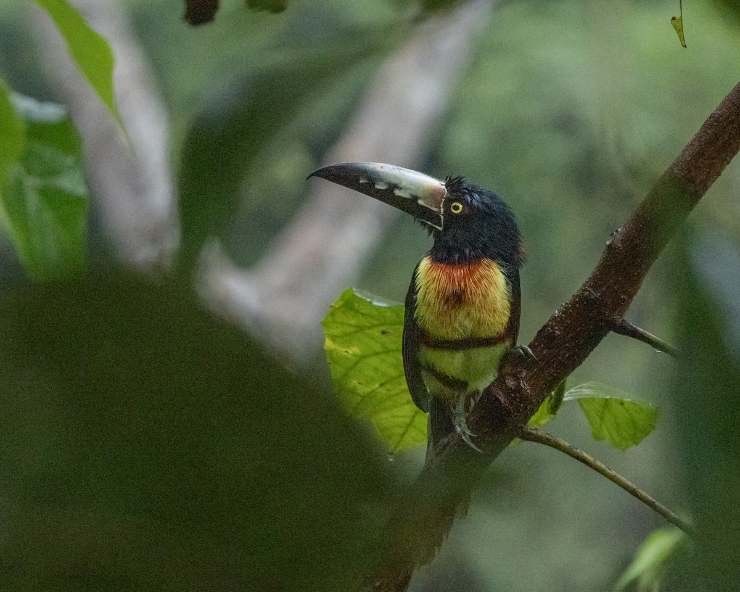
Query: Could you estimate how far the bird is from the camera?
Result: about 35.8 inches
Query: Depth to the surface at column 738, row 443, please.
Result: about 17.8 inches
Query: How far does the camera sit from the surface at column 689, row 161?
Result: about 23.1 inches
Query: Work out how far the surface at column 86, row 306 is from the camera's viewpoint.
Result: about 17.4 inches
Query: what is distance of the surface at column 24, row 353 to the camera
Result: about 17.4 inches
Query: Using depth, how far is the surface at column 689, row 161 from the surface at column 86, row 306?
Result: about 12.2 inches
